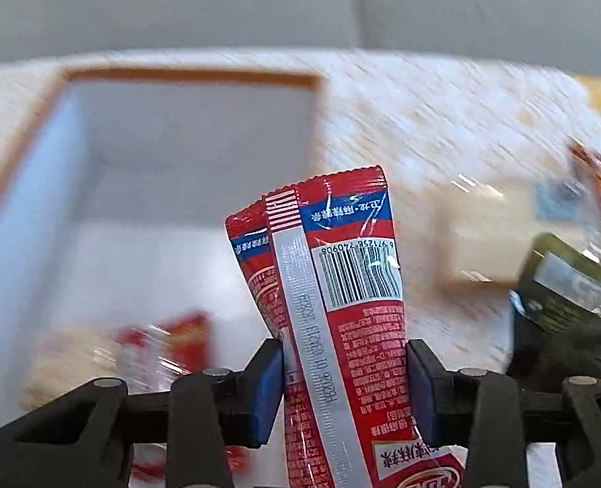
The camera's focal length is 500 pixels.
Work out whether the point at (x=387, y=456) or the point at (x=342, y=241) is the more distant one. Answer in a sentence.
Seen from the camera, of the point at (x=387, y=456) and the point at (x=342, y=241) the further one is the point at (x=342, y=241).
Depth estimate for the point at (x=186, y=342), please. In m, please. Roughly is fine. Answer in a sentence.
The point at (x=186, y=342) has a depth from the camera of 0.34 m.
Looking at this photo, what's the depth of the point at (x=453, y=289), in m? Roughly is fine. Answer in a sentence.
Relative to the camera, the point at (x=453, y=289) sits at a depth of 0.38 m.
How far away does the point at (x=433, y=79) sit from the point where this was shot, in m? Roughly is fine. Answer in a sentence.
Judging by eye, the point at (x=433, y=79) is 0.53 m from the camera.
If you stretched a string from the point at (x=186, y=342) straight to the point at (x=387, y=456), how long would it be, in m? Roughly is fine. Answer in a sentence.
The actual distance between the point at (x=186, y=342) and the point at (x=387, y=456) is close to 0.23 m.
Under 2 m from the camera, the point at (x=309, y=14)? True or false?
True
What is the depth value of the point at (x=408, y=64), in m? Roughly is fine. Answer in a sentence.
Measured from the camera, the point at (x=408, y=64) is 0.55 m away.
